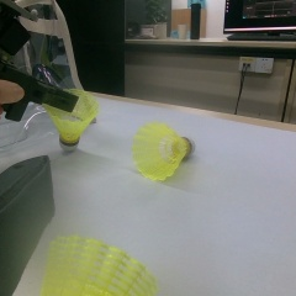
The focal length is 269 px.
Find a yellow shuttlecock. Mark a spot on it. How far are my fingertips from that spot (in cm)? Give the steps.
Where the fingertips would meet: pixel (174, 162), depth ≈ 11.2 cm
Yellow shuttlecock: pixel (73, 124), depth ≈ 32.8 cm
Forward = object depth − fingertip depth = 32.8 − 11.2 = 21.6 cm
Right of the fingertips ≈ -10.6 cm
Down from the fingertips ≈ -3.5 cm
Distance = √(forward² + right² + down²) = √(21.6² + (-10.6)² + (-3.5)²) = 24.3 cm
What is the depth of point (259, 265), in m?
0.189
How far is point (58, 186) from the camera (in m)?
0.287
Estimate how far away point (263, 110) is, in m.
1.507
